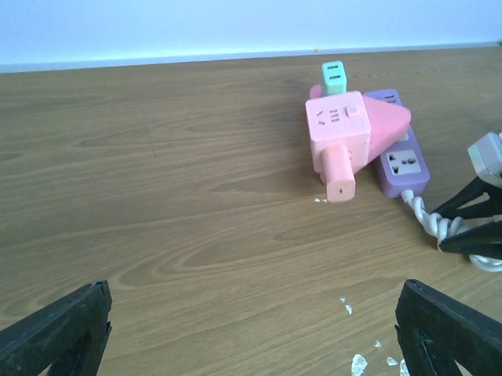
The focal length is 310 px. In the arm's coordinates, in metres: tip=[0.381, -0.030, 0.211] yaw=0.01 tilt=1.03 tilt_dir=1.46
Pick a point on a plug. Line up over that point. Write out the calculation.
Plug: pixel (337, 117)
Spot straight below the gripper: (206, 357)
Error right in the picture ~ 0.109 m
Error up in the picture ~ 0.205 m
Picture right, in the arm's axes = (cos(yaw), sin(yaw)) = (cos(0.01), sin(0.01)) = (1.000, 0.010)
Picture up, in the arm's axes = (-sin(yaw), cos(yaw)) = (-0.010, 1.000)
Move = error right * picture right + error up * picture up = 0.109 * (1.000, 0.010) + 0.205 * (-0.010, 1.000) = (0.107, 0.206) m
New position = tip + move = (0.381, -0.030) + (0.107, 0.206) = (0.488, 0.176) m
Length of the move = sqrt(0.107**2 + 0.206**2) = 0.232 m
Already lined up (within 0.02 m)? 0.232 >= 0.02, so no
